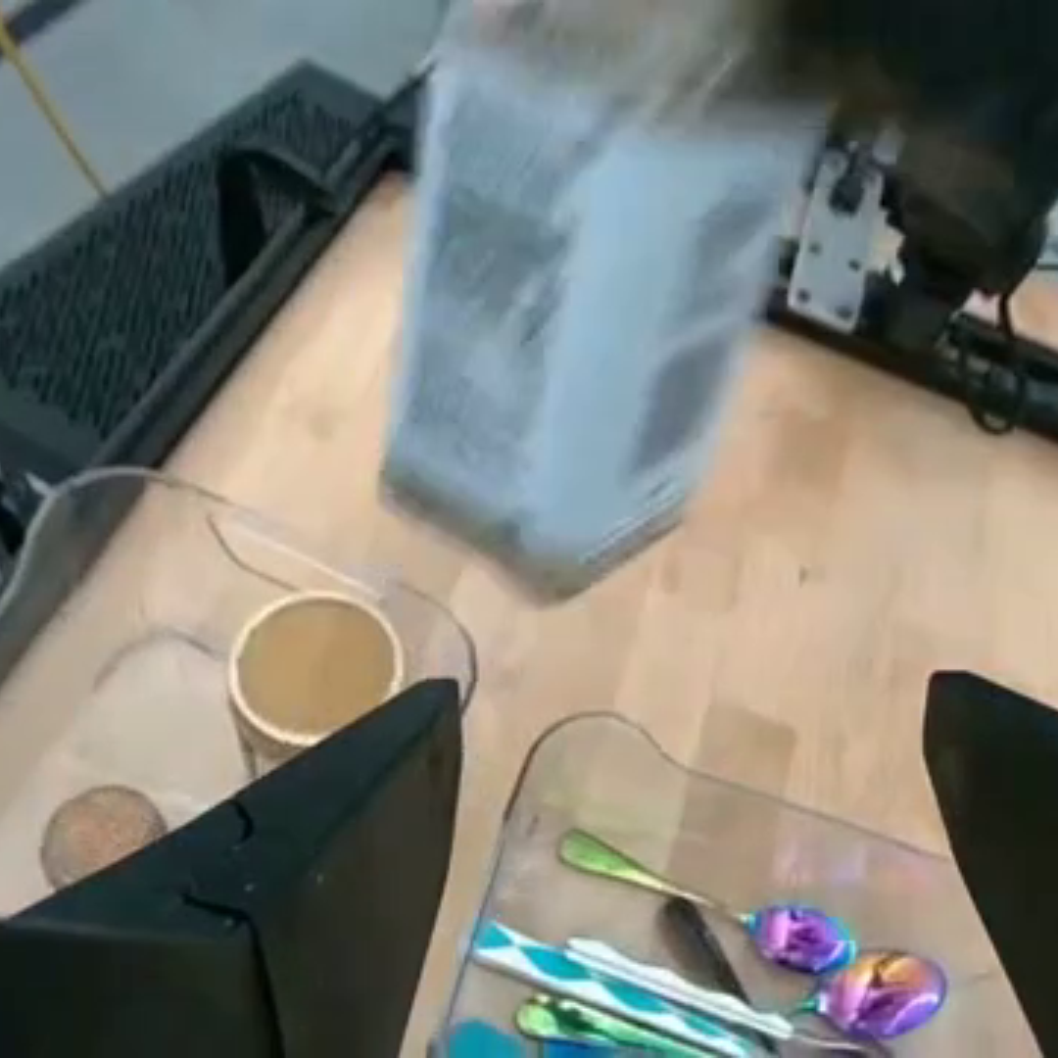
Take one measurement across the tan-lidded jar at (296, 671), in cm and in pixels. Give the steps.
Real span ~ 5.9 cm
Opposite edges: (233, 707), (389, 620)
Span in the image = sqrt((389 - 233)**2 + (707 - 620)**2) = 179 px
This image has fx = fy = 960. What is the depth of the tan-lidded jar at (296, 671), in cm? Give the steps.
Distance from the camera = focal length * real span / span in the image = 960 * 5.9 / 179 = 31.6 cm
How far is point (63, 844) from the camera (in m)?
0.32
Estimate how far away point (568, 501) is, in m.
0.14
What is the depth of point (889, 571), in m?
0.56
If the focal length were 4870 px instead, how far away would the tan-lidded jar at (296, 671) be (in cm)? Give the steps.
Distance from the camera = focal length * real span / span in the image = 4870 * 5.9 / 179 = 160.5 cm
